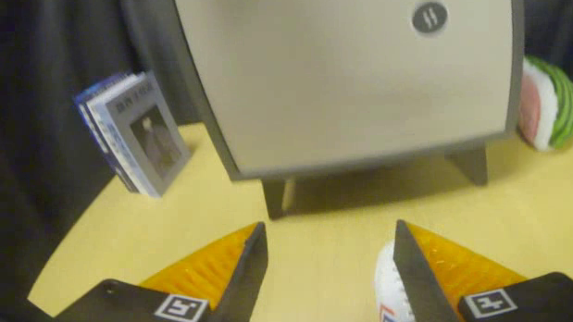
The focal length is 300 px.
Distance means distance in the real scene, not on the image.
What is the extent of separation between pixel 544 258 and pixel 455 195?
19.2 cm

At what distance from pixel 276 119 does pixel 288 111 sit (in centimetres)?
1.9

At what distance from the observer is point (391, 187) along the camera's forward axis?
0.48 meters

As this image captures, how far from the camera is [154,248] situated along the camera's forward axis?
493 millimetres

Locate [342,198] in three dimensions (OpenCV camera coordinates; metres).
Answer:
(0.091, 0.073, 0.496)

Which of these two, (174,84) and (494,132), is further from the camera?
(174,84)

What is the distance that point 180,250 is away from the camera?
48.0 centimetres

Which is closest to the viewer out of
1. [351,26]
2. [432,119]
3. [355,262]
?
[351,26]

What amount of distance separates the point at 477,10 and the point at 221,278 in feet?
1.05

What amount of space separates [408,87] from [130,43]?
2.842ft

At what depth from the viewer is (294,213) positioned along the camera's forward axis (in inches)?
19.52

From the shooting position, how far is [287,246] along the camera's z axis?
444 mm

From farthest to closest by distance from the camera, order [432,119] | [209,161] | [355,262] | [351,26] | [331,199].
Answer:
[209,161]
[331,199]
[355,262]
[432,119]
[351,26]

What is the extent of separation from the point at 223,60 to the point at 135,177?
42.6 centimetres

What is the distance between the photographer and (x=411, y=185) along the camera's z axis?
1.555ft

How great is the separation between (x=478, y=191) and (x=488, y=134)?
0.14 meters

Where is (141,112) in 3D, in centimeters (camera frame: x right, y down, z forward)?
(-29.4, -9.7, 55.4)

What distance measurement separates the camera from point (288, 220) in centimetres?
48.6

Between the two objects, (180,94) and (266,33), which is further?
(180,94)

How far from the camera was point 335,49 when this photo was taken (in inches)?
10.69

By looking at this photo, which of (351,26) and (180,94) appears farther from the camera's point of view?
(180,94)

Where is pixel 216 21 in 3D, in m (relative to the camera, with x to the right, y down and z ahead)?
(-0.075, -0.152, 0.264)

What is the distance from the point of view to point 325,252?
1.368 ft
